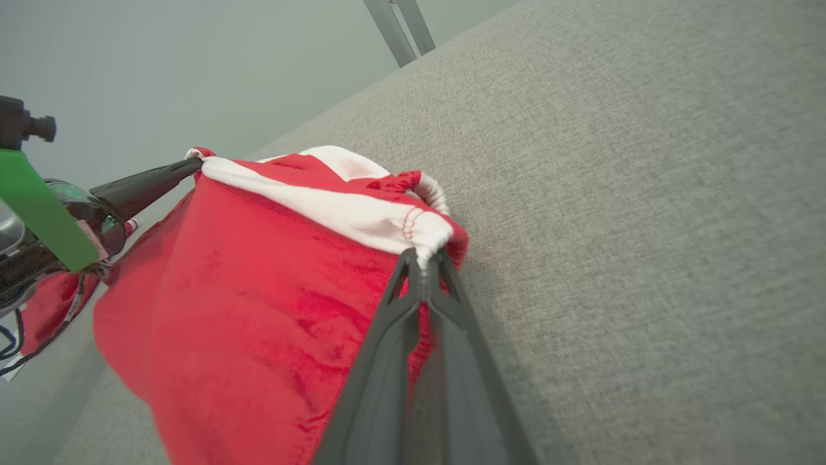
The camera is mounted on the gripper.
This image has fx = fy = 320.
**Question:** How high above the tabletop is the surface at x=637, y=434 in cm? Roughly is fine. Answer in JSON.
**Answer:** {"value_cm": 0}

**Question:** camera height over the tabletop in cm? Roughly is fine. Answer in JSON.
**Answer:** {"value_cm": 11}

